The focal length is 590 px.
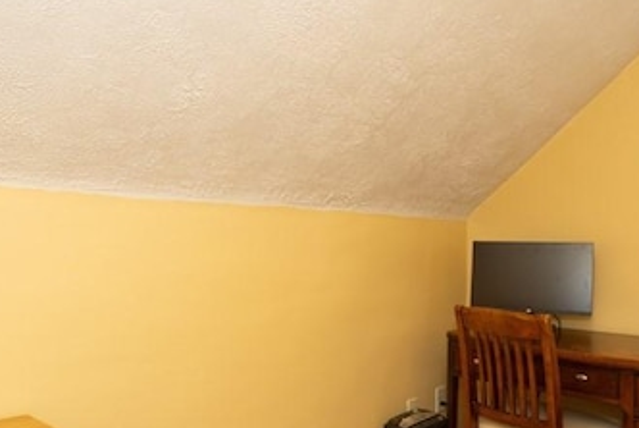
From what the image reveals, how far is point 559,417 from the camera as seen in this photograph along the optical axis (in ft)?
6.38

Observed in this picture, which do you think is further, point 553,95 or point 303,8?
point 553,95

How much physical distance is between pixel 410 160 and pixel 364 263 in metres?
0.48

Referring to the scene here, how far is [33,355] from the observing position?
1587 mm

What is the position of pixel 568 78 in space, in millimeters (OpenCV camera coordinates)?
(1069, -576, 2467)

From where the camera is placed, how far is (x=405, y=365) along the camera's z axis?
2676 millimetres

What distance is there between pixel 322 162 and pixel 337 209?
32 centimetres

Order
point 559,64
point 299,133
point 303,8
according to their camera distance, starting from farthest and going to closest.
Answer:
1. point 559,64
2. point 299,133
3. point 303,8

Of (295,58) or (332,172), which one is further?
(332,172)

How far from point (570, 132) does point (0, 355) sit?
248cm

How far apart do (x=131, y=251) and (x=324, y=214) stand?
80 cm

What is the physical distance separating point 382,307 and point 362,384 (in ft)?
1.14

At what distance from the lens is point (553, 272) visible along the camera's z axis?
2.58 meters

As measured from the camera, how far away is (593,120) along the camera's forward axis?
2.72 meters

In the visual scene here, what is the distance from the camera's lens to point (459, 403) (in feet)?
8.91

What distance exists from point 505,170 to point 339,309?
1156 millimetres

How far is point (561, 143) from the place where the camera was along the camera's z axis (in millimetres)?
2811

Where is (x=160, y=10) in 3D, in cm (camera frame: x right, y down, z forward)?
(-34, -44, 139)

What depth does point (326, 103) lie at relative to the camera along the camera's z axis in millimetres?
1880

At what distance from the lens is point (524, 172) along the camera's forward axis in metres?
2.93

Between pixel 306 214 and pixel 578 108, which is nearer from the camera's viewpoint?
pixel 306 214

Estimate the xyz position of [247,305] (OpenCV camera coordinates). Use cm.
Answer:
(-24, 32, 206)

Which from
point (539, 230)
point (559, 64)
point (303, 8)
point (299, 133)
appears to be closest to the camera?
point (303, 8)
